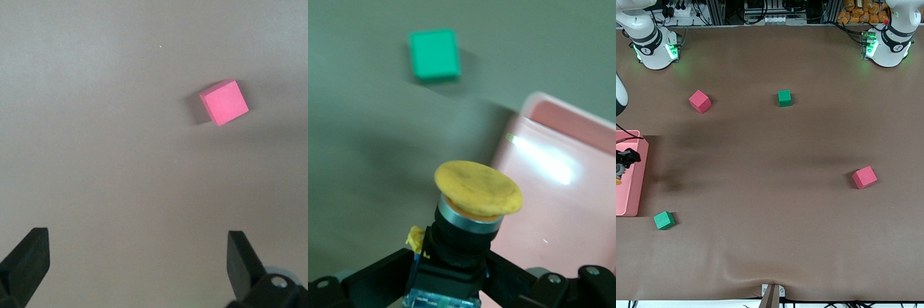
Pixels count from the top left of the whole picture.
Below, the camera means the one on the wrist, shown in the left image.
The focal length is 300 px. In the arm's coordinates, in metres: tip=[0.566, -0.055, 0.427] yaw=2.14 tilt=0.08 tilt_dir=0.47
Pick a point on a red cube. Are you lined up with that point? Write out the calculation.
Red cube: pixel (223, 103)
Going straight down, the gripper lands at: (154, 128)
Gap right in the picture ~ 0.122 m
Gap up in the picture ~ 0.049 m
Picture right, in the arm's axes = (cos(yaw), sin(yaw)) = (cos(2.14), sin(2.14)) = (-0.539, 0.842)
Picture up, in the arm's axes = (-sin(yaw), cos(yaw)) = (-0.842, -0.539)
Move = gap right * picture right + gap up * picture up = 0.122 * (-0.539, 0.842) + 0.049 * (-0.842, -0.539) = (-0.107, 0.076) m
New position = tip + move = (0.566, -0.055) + (-0.107, 0.076) = (0.459, 0.021) m
Distance to move = sqrt((-0.107)**2 + 0.076**2) = 0.131 m
Lined up (within 0.02 m)? 0.131 >= 0.02, so no
